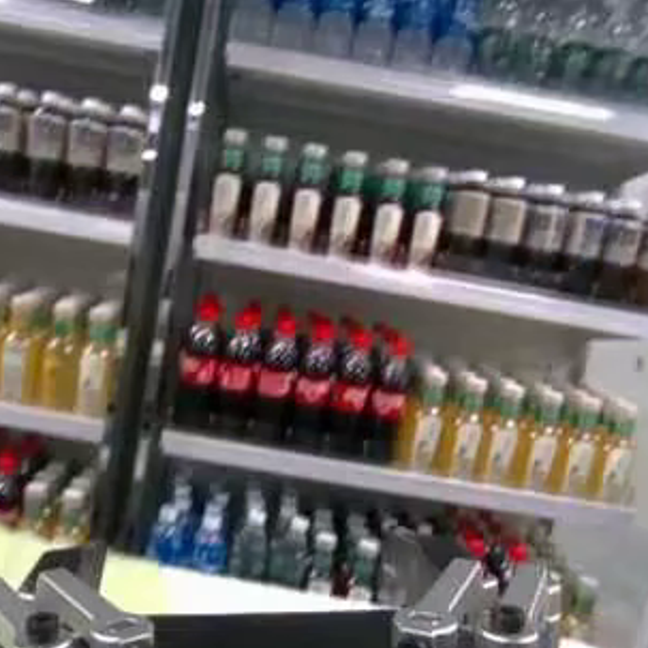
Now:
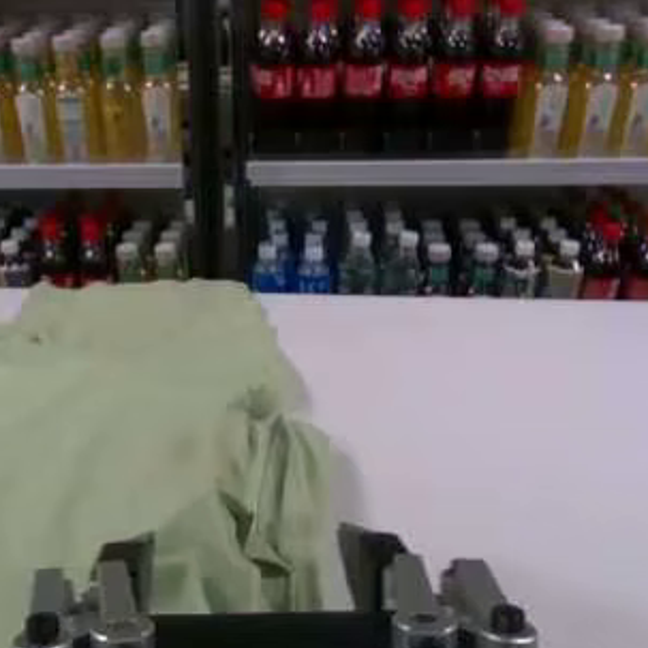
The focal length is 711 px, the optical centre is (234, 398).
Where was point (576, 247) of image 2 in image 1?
hidden
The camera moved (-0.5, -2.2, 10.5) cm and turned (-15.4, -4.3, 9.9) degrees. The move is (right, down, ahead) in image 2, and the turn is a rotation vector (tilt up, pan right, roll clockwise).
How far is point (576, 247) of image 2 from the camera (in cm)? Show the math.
Match in image 1: hidden, so can't triangulate
Depth: about 120.1 cm
